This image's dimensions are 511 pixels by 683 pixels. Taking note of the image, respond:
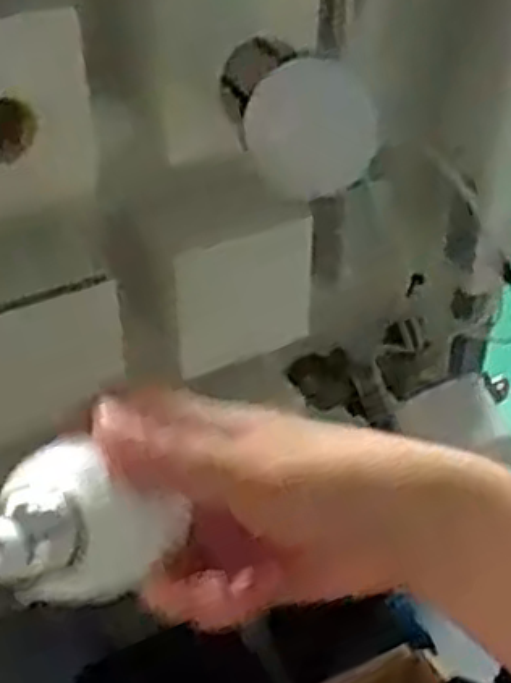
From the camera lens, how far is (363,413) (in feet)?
2.44

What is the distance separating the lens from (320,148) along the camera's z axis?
47.6 cm

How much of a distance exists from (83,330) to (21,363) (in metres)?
0.04

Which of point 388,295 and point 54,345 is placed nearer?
point 54,345

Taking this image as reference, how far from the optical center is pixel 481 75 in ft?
2.04

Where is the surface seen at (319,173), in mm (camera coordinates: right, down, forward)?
(29, -75, 478)

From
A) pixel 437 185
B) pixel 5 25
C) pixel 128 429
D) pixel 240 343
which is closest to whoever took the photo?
pixel 128 429

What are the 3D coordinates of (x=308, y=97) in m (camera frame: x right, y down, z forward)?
(0.024, -0.105, 0.465)

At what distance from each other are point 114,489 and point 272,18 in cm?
28.4

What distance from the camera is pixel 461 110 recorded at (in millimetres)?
633

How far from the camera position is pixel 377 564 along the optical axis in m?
0.36

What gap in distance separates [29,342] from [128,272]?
96 mm

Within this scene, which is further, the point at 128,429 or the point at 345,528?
the point at 345,528

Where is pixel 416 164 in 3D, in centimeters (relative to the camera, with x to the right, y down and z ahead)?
(10.2, -11.0, 66.3)

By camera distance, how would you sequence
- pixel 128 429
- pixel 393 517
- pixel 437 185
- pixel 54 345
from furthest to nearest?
1. pixel 437 185
2. pixel 54 345
3. pixel 393 517
4. pixel 128 429

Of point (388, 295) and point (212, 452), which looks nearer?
point (212, 452)

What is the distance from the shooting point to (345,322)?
0.71 metres

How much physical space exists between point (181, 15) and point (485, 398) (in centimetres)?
33.4

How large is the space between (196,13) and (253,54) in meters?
0.03

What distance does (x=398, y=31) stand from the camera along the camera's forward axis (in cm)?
61.4

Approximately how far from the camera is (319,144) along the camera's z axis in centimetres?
47.5

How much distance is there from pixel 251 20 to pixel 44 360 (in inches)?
7.97

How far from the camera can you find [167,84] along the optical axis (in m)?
0.51
